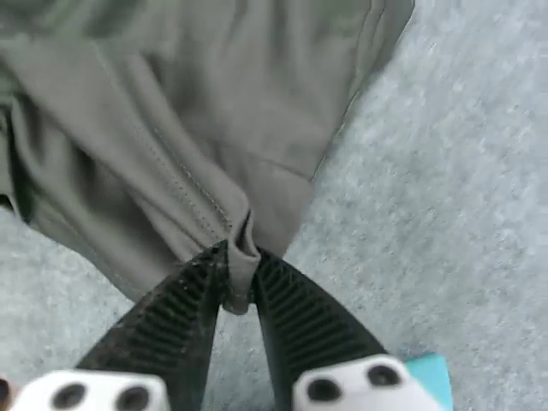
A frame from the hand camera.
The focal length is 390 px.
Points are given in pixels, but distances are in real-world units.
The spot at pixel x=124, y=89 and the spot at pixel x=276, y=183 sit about three inches from each other.
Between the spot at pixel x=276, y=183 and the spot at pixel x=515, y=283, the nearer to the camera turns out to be the spot at pixel x=276, y=183.
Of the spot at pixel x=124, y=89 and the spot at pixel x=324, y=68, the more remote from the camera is the spot at pixel x=324, y=68.
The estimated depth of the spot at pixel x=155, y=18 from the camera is seven inches.
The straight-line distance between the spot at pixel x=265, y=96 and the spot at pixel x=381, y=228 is four inches.
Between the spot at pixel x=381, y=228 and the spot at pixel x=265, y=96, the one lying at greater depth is the spot at pixel x=381, y=228.
